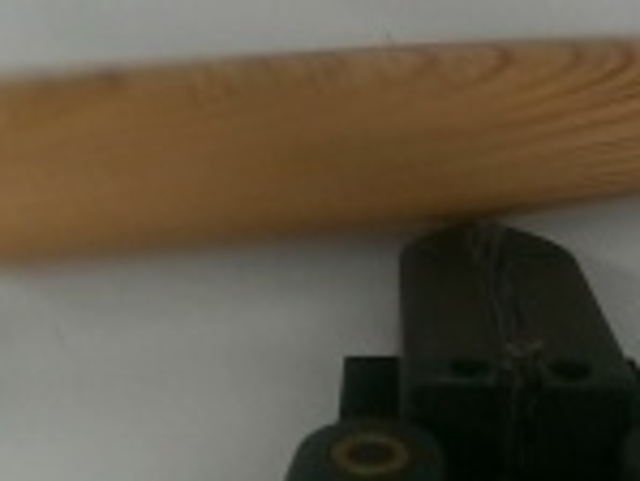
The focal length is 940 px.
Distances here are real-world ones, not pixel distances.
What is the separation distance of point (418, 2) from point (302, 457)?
74 millimetres

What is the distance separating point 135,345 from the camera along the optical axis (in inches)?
4.48

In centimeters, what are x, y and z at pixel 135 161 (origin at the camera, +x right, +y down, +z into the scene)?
(-2.1, -0.9, 11.0)

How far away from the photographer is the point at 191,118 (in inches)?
4.13

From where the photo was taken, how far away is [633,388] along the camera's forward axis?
0.248 ft

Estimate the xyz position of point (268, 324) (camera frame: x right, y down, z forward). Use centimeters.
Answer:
(-0.6, 1.0, 11.4)

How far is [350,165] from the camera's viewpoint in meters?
0.099

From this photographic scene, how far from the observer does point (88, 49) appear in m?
0.125

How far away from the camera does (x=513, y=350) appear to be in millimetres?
80

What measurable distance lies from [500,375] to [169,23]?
0.072 metres

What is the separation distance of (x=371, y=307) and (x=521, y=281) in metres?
0.018

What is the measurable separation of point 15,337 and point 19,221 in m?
0.014

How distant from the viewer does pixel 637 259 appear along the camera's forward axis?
116mm

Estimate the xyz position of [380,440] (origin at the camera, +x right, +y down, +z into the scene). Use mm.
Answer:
(5, 16, 74)

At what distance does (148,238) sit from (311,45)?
3.4 cm

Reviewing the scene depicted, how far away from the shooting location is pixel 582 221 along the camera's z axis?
10.8 centimetres

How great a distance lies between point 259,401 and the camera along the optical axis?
0.366ft
